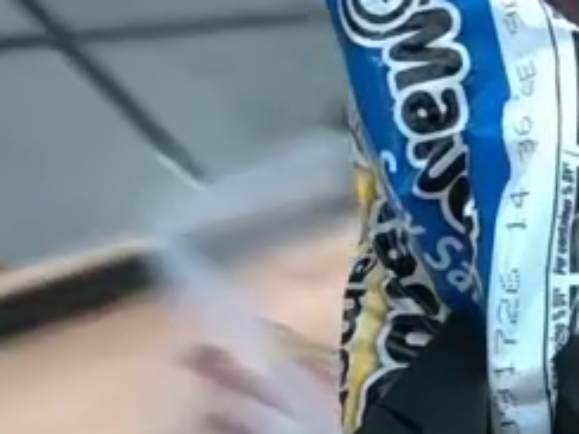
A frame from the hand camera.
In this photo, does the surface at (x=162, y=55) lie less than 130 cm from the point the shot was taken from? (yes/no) no
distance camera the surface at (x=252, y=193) 42.8 cm
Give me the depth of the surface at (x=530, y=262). 8.6 cm
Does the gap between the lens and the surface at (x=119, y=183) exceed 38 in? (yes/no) yes
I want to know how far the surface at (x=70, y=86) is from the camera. 209.2 cm
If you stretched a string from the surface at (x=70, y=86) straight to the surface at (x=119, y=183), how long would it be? 37.4 cm
